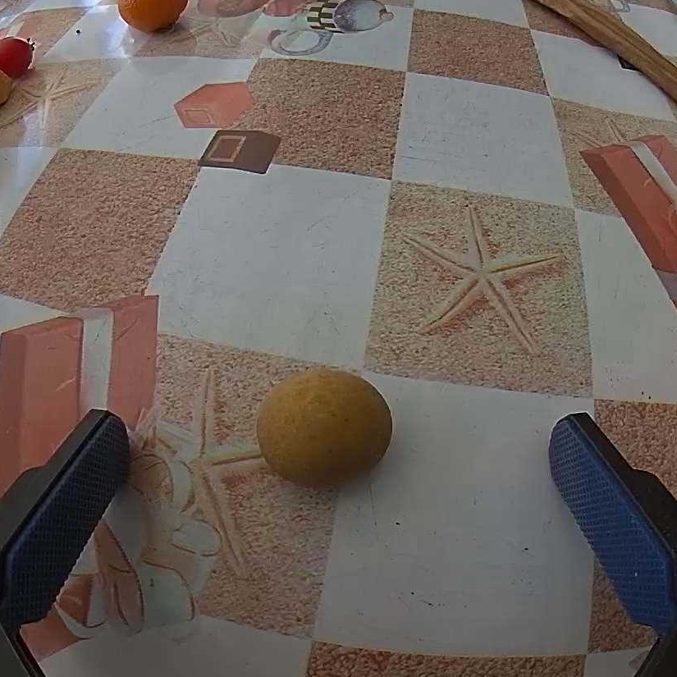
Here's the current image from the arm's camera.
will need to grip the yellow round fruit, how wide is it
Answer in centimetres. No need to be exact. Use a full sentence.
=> For the yellow round fruit, the width is 3cm.
